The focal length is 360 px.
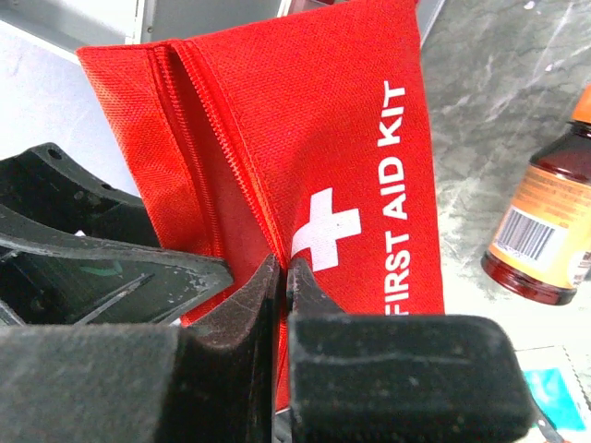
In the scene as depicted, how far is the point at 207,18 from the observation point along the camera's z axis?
290 millimetres

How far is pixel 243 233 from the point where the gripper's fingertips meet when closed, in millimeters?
29

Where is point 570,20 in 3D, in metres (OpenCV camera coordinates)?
(0.134, -0.099, 0.180)

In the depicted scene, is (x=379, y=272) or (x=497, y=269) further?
(x=497, y=269)

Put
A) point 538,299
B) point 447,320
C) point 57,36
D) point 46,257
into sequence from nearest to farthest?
point 447,320, point 46,257, point 538,299, point 57,36

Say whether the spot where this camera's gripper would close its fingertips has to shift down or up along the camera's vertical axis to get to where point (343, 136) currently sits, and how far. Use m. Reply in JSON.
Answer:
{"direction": "up", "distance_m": 0.049}

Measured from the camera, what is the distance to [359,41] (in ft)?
0.450

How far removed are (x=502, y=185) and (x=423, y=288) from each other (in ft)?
0.290

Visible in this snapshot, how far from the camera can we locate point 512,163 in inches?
8.17

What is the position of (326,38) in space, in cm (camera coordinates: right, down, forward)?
(0.9, -6.7, 13.4)

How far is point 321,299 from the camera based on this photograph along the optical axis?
0.096m

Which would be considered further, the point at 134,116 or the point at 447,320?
the point at 134,116

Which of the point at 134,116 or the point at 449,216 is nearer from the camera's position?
the point at 134,116

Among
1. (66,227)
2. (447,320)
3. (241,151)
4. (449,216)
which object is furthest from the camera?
(449,216)

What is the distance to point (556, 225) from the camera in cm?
16.0

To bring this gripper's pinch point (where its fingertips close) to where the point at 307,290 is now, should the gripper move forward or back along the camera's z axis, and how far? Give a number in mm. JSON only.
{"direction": "back", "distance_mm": 47}

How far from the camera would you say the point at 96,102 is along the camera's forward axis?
1.887 ft

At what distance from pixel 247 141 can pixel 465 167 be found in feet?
0.526

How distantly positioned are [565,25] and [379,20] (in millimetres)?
113

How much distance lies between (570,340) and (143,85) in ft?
0.804

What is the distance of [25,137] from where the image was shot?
524mm

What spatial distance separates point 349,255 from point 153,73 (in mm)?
102

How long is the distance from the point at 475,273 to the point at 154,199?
196 mm

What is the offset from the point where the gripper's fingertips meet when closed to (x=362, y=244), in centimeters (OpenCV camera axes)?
(2.9, -0.6, 0.6)

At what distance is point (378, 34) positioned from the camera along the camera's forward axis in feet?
0.458

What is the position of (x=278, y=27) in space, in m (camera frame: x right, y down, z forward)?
(-0.009, -0.070, 0.131)

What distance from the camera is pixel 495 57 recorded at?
0.676 feet
